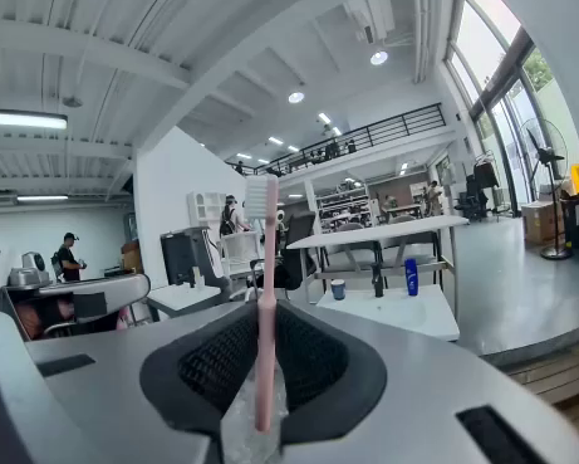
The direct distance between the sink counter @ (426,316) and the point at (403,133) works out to 6.19 m.
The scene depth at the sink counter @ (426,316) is 0.65 m.
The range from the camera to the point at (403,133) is 4.95 m.
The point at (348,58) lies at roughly 4.33 m from the camera.
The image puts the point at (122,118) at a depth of 1.59 m.
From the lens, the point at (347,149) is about 6.00 m away.
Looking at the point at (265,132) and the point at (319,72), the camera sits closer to the point at (319,72).
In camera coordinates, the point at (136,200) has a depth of 2.17 m.
